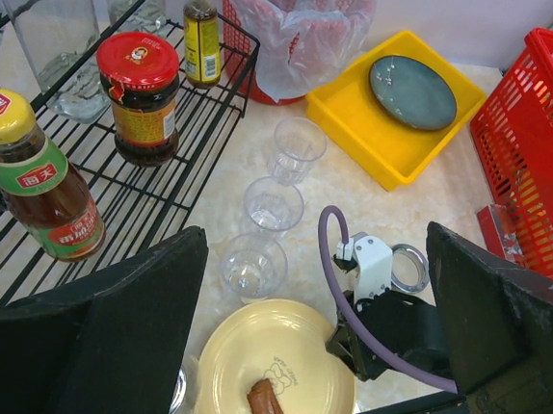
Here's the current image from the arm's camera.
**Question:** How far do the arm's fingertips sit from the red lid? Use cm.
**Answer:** I estimate 26.2 cm.

